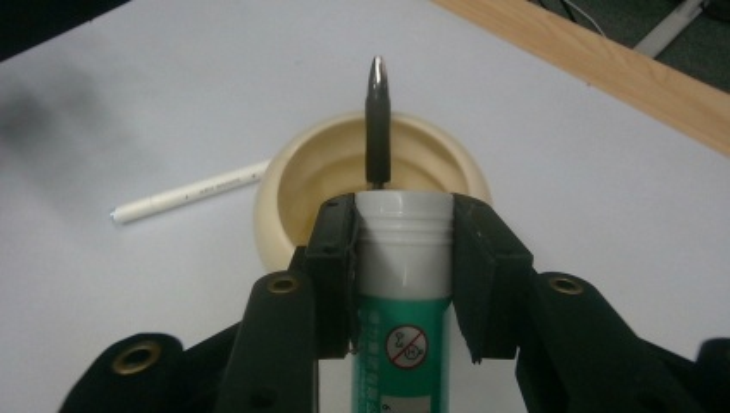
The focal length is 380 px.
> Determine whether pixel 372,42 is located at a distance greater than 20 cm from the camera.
yep
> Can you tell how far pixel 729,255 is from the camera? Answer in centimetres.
About 23.9 cm.
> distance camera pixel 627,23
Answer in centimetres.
Roughly 130.3 cm.
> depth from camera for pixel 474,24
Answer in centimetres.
The depth is 35.2 cm.
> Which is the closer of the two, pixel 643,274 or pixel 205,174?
The closer one is pixel 643,274.
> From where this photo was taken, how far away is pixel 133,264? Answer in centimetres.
Somewhere near 24.3 cm.
